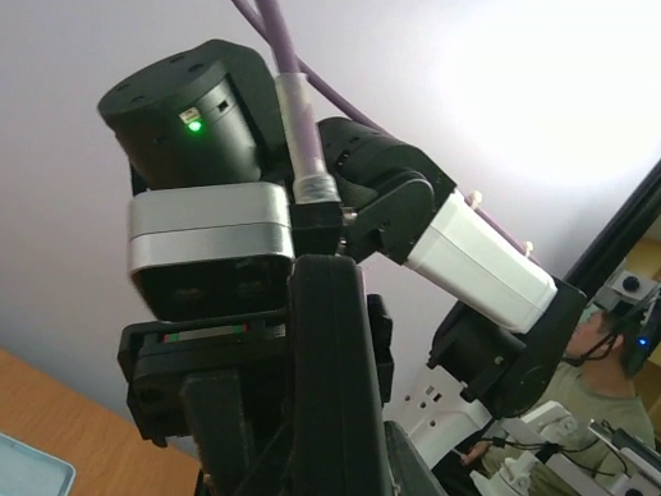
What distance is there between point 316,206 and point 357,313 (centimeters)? about 7.0 centimeters
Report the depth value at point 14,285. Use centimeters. about 67.3 centimeters
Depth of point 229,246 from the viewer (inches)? about 5.0 inches
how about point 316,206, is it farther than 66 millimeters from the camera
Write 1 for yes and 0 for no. 1
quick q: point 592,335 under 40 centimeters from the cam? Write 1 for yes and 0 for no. 0
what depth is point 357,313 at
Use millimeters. about 80 millimeters
